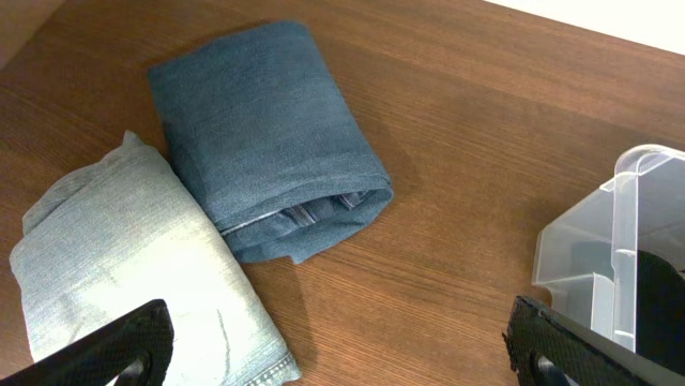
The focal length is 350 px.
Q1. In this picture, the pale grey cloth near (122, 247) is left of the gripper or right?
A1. left

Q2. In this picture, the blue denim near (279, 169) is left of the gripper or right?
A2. left

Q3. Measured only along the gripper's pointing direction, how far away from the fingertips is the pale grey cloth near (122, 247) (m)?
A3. approx. 0.168m

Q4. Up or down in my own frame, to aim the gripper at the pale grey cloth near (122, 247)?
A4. down

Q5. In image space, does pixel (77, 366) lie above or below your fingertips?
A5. below

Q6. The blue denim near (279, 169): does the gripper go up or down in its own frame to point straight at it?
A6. down

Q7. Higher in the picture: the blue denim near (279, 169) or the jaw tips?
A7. the blue denim near (279, 169)

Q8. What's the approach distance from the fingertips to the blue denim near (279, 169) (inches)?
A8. approx. 8.7in

